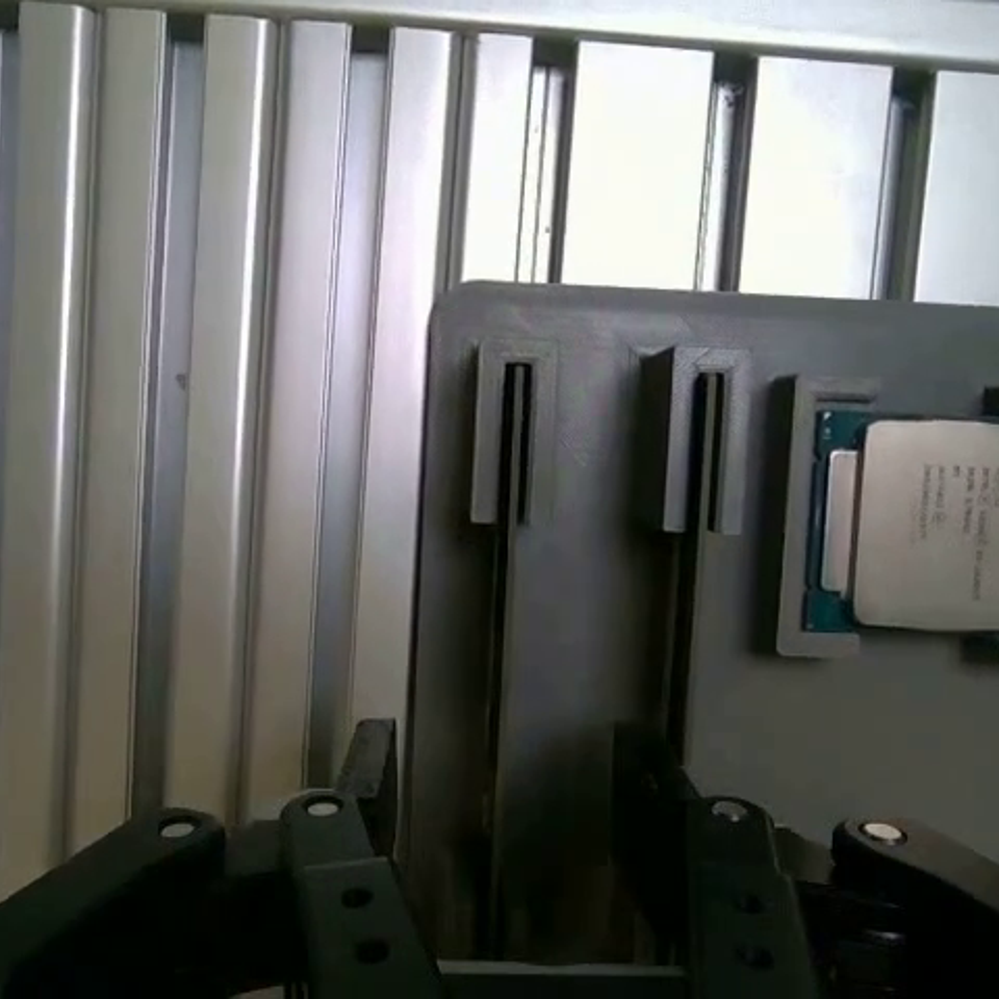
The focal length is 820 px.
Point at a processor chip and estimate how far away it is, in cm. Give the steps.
Position in the image: (952, 490)
Opposite edges: (941, 629), (957, 421)
Apparent size = sqrt((957 - 941)^2 + (629 - 421)^2) = 209 px
Physical size ≈ 4.2 cm
Depth = focal length * physical size / apparent size = 820 * 4.2 / 209 = 16.5 cm
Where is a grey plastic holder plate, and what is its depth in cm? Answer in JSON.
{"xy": [827, 729], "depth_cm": 17.9}
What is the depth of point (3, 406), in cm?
18.4
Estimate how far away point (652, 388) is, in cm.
16.7
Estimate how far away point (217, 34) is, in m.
0.177
